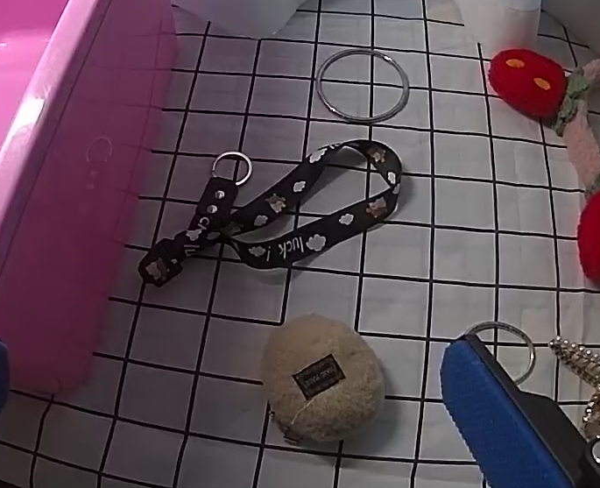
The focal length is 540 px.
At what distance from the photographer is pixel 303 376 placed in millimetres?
291

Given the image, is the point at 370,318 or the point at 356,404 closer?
the point at 356,404

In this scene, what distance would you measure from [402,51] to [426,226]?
0.158 metres

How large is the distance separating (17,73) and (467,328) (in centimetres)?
42.1

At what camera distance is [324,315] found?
34.4 cm

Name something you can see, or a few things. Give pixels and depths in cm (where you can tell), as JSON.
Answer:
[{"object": "black strap", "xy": [288, 218], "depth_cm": 37.0}, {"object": "beige fluffy pouch", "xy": [321, 389], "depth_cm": 28.8}, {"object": "large metal ring", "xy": [363, 87]}]

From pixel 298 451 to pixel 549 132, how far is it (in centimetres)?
30.3

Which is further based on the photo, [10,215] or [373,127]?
[373,127]

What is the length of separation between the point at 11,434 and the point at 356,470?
22.3cm

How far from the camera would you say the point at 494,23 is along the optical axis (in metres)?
0.380

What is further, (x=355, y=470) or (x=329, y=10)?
(x=329, y=10)

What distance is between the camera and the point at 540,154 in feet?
1.271

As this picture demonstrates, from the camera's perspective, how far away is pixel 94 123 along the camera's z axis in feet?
0.848

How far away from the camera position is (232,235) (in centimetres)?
35.7

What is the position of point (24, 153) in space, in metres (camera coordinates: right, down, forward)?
(-0.098, -0.031, 0.172)

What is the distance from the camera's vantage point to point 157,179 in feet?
1.249

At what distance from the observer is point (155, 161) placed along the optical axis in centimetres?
38.7

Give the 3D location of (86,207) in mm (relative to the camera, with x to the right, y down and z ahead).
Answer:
(-114, -18, 272)
